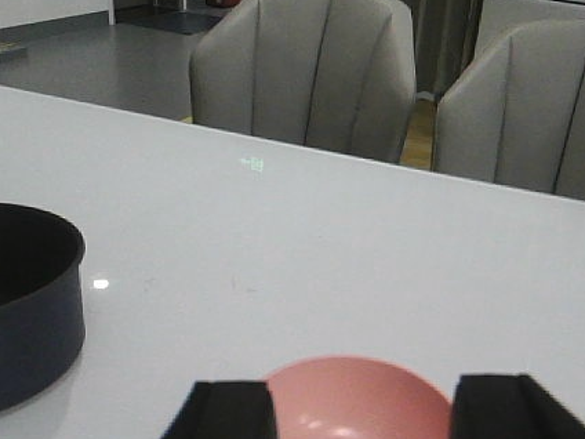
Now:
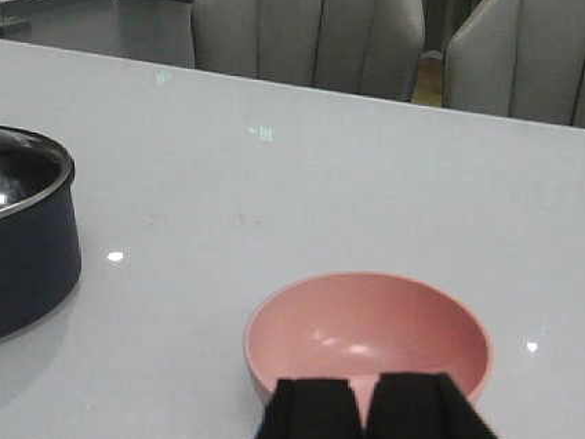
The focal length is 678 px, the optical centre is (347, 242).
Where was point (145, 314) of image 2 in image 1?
[139, 387]
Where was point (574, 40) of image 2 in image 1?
[559, 104]
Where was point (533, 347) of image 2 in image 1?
hidden
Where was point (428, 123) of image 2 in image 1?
[416, 188]
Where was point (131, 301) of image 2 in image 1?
[126, 373]
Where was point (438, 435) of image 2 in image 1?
on the gripper
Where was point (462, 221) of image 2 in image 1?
[446, 294]
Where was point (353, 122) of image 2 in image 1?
[345, 184]
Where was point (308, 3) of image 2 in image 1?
[304, 56]
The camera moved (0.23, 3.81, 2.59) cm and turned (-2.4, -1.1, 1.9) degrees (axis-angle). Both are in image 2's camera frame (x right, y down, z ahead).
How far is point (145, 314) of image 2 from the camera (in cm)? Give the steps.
Match in image 1: (139, 387)
Lens distortion: small
Without the rotation = (139, 387) rotated by (2.4, 1.1, -1.9) degrees = (159, 363)
Parallax in y = 363 - 314 = 49 px
Pixels from centre = 363 - 242 = 121 px
Depth = (focal length * move down - pixels from centre * move ahead) / parallax = (678 * 3.81 - 121 * 2.59) / 49 = (2583.18 - 313.39) / 49 = 2269.79 / 49 = 46.3 cm
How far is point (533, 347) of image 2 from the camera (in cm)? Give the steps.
Match in image 1: hidden, so can't triangulate
Estimated depth ~ 46.6 cm
